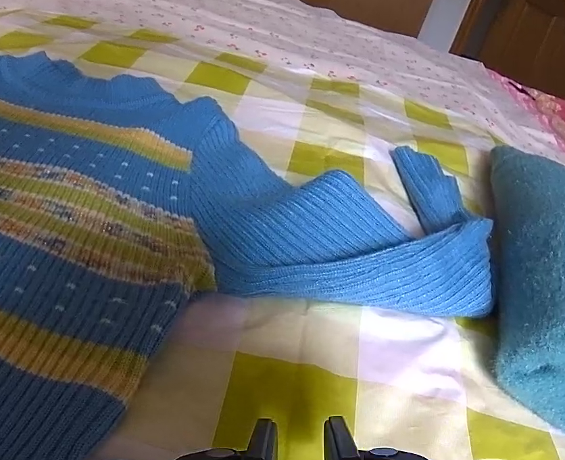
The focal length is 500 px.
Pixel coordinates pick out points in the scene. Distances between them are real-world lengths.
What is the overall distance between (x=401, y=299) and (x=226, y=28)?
60.0cm

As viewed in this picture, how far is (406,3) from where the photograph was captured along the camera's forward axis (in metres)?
2.178

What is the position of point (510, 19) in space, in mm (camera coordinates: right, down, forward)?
(1218, -1198, 2413)

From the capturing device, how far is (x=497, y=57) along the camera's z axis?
255.8cm

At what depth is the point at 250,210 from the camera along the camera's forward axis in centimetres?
27.7

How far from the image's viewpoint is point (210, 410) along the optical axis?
7.49 inches

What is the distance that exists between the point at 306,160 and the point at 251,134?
5.2cm

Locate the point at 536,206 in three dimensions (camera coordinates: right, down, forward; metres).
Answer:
(0.173, -0.021, 0.317)

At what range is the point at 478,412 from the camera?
0.731 ft

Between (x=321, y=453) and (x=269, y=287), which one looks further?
(x=269, y=287)

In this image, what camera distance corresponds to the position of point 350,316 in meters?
0.253

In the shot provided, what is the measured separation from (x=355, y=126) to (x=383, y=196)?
110 mm

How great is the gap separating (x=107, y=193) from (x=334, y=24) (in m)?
0.884

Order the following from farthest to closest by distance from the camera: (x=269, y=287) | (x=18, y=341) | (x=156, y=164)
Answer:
(x=156, y=164) → (x=269, y=287) → (x=18, y=341)

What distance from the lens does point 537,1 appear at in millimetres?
2323

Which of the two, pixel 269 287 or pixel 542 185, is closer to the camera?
pixel 269 287

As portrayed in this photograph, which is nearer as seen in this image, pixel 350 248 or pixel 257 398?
pixel 257 398

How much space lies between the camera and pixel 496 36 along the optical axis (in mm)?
2497

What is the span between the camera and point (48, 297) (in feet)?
0.675

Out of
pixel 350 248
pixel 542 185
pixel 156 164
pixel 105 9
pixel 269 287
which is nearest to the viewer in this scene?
pixel 269 287

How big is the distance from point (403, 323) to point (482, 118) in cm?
50.0

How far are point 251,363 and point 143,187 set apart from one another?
130mm

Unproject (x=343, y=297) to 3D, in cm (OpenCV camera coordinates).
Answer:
(3.1, 3.3, 25.1)
